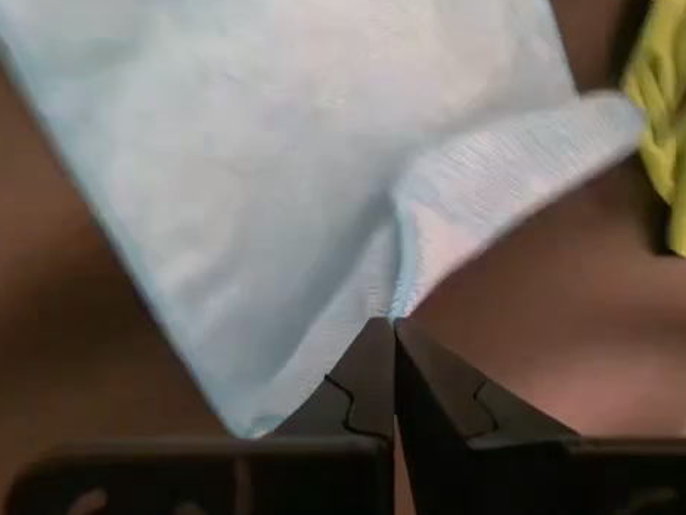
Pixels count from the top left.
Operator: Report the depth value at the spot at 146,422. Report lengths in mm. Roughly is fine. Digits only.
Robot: 196
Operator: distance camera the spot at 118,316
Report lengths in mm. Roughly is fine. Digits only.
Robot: 191
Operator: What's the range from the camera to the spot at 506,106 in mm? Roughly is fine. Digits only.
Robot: 288
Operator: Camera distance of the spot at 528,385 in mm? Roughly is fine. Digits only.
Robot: 299
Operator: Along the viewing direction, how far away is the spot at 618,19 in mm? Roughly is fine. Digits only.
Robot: 337
